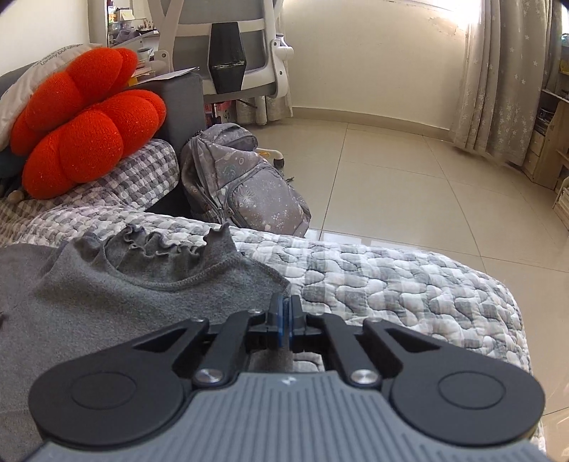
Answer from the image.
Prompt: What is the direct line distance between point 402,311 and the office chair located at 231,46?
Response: 88.0 centimetres

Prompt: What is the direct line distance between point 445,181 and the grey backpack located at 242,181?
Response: 108.6 centimetres

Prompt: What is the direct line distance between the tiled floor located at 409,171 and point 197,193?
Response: 110.9 centimetres

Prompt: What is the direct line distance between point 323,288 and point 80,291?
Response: 21.0 centimetres

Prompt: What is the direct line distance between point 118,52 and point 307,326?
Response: 61.3 centimetres

